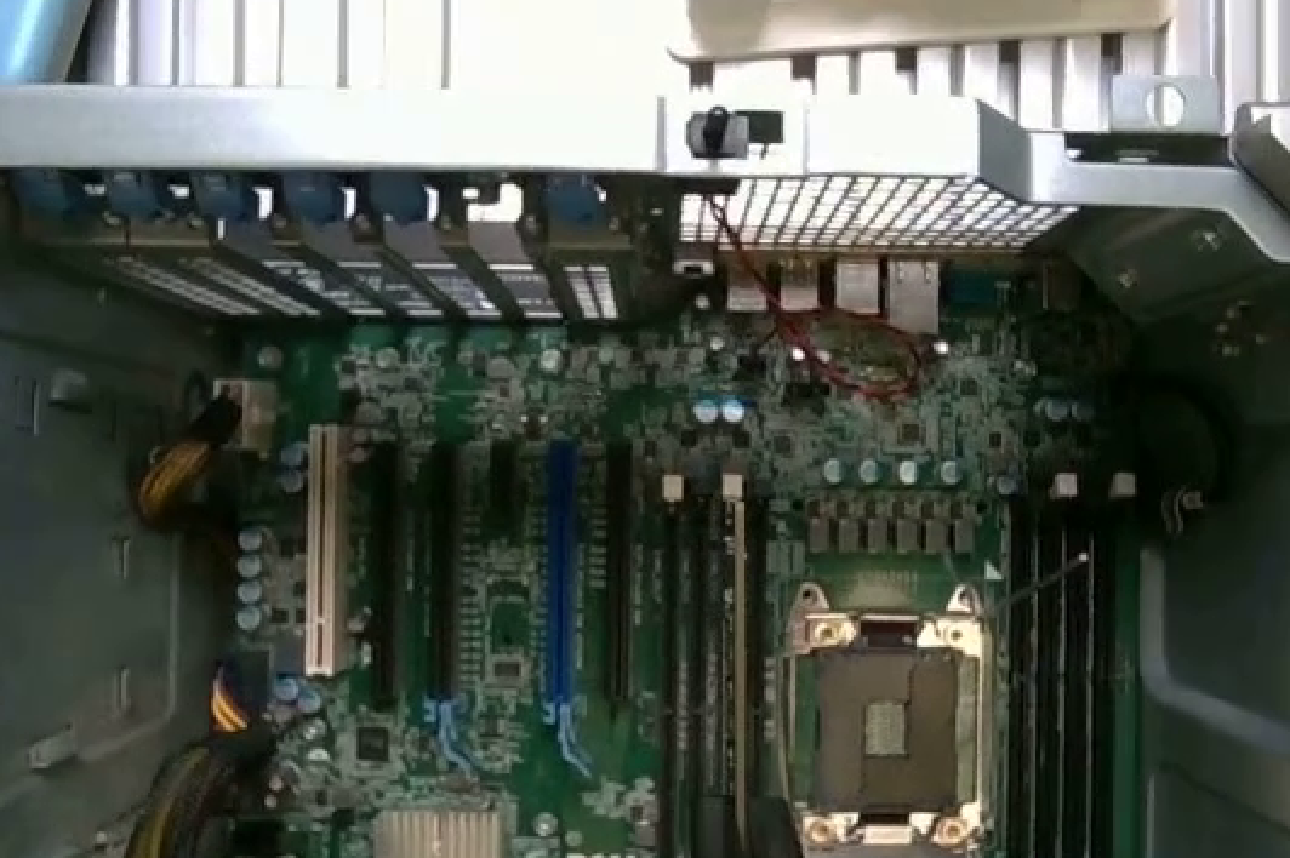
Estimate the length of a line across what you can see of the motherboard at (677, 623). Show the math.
True size: about 31.7 cm
Opposite edges: (228, 662), (1120, 586)
Size in pixels = sqrt((1120 - 228)^2 + (662 - 586)^2) = 895 px
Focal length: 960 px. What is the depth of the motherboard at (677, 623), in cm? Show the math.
Distance from the camera = focal length * true size / size in pixels = 960 * 31.7 / 895 = 34.0 cm
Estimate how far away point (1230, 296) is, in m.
0.25
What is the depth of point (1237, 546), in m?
0.29
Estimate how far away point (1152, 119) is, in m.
0.21
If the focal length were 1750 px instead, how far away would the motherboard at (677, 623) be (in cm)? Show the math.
Distance from the camera = focal length * true size / size in pixels = 1750 * 31.7 / 895 = 62.0 cm
